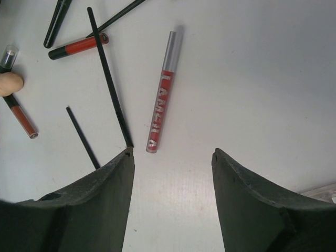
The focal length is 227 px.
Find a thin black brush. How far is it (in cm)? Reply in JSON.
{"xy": [109, 73], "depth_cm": 27.3}
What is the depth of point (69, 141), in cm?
33.8
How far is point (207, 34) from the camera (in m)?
0.222
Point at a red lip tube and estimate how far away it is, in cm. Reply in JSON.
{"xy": [162, 95], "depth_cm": 24.2}
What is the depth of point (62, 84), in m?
0.330
